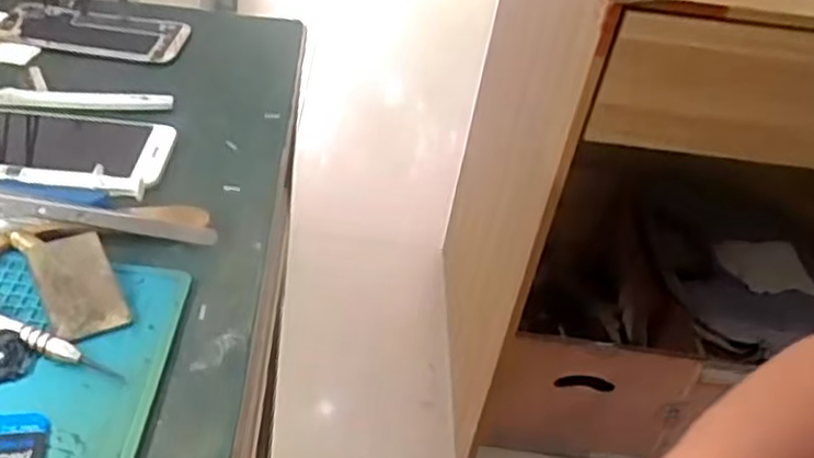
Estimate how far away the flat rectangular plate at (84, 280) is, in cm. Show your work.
Edge pixels: (61, 237), (96, 335)
Actual size ≈ 5.1 cm
Size in pixels = √((96 - 61)² + (335 - 237)²) = 104 px
Focal length ≈ 790 px
Distance from the camera = focal length × actual size / size in pixels = 790 × 5.1 / 104 = 38.7 cm
